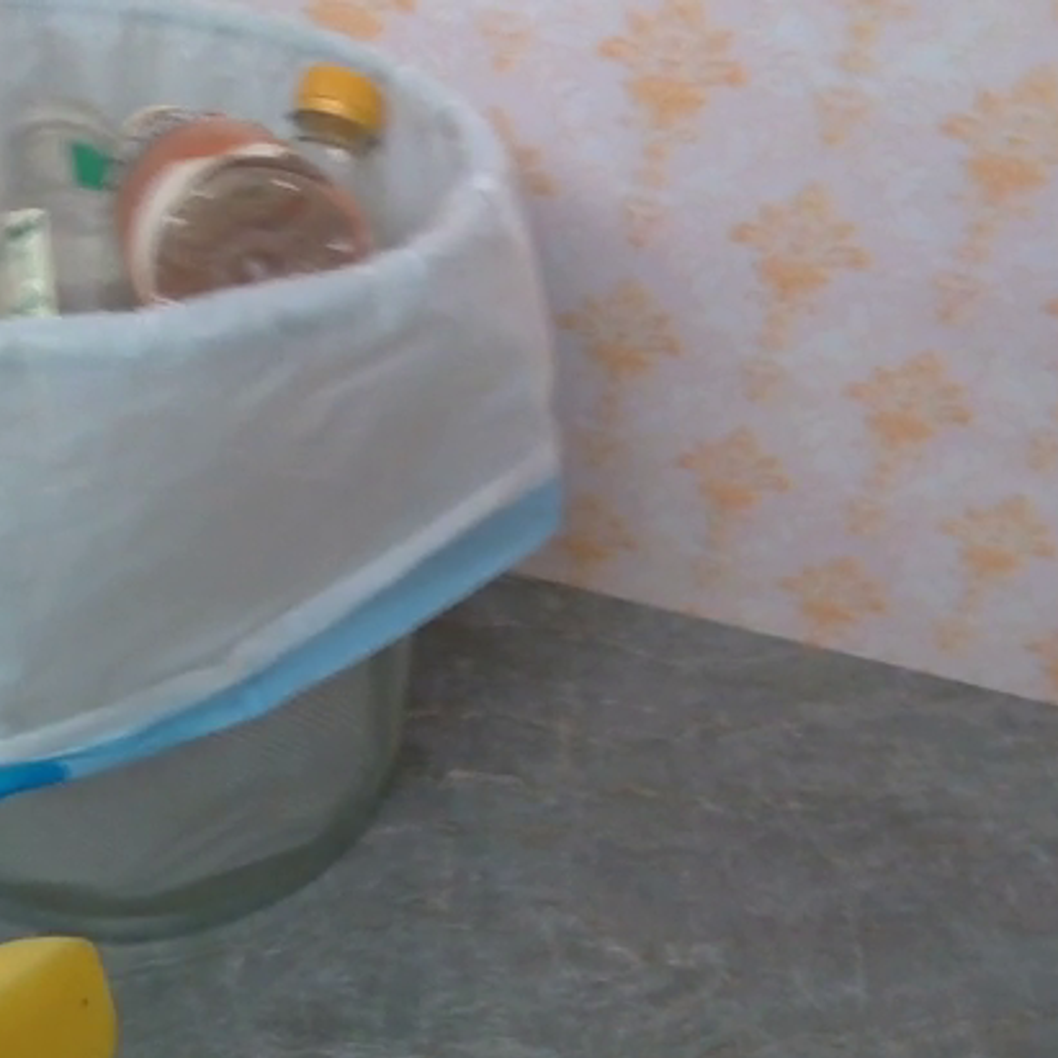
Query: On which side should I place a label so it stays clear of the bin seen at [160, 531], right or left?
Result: Right
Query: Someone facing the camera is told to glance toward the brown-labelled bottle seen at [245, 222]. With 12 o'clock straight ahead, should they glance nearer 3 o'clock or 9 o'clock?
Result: 3 o'clock
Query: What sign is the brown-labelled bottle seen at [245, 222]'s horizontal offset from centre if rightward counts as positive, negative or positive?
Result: Negative
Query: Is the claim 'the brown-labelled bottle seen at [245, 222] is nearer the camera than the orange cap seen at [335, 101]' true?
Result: Yes
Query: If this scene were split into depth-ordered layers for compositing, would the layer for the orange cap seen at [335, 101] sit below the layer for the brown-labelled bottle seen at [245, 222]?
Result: Yes
